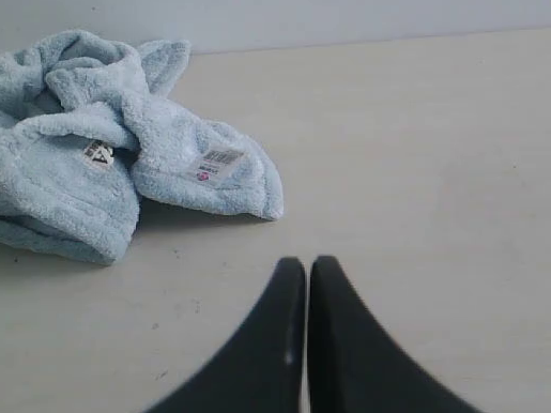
From the fingertips, how far forward (along the gripper axis) is the white tag at (219,164)?
a: 261 mm
b: 479 mm
-> a
From the jaws, how far left or right is the white tag at (219,164)?
a: right: 65 mm
b: left: 65 mm
-> b
